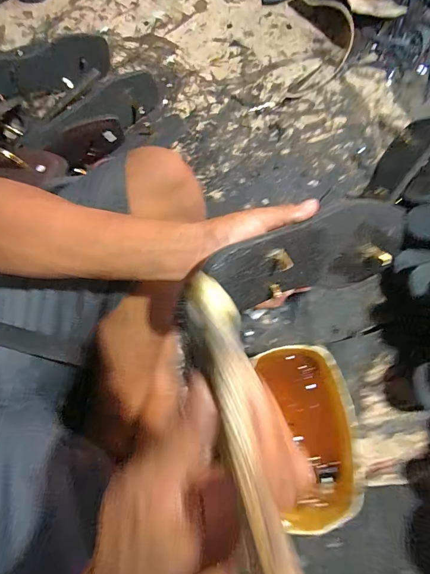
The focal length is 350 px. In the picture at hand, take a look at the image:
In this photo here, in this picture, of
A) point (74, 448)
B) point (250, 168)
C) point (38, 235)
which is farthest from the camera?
point (250, 168)

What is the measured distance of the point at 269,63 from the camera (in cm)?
71.4

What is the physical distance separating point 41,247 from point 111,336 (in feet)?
0.493

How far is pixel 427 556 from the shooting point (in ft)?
1.648

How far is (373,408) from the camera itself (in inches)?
21.95

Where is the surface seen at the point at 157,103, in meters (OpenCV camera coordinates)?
(-0.111, -0.357, 0.633)

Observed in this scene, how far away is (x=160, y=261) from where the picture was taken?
1.068 feet

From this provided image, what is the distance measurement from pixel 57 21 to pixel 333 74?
2.051 feet

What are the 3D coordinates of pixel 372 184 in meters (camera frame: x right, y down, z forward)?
(0.279, -0.189, 0.617)

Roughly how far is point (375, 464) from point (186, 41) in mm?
863

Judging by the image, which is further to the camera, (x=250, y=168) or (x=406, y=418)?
(x=250, y=168)

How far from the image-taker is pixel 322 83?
70.2cm

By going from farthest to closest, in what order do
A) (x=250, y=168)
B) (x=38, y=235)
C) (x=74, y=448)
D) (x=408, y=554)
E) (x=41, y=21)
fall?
(x=41, y=21)
(x=250, y=168)
(x=408, y=554)
(x=74, y=448)
(x=38, y=235)

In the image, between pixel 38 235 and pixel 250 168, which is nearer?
pixel 38 235

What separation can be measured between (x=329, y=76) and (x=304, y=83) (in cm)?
6.0

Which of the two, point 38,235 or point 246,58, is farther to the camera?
point 246,58

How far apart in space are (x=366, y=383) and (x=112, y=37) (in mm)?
845

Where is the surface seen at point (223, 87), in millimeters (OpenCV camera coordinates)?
(17, -424, 693)

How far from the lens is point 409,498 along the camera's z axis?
1.735 feet

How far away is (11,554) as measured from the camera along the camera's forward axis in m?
0.342

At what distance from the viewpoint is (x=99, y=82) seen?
60.5 centimetres

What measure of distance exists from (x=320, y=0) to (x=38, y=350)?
2.933 feet

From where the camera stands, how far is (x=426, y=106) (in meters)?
0.710
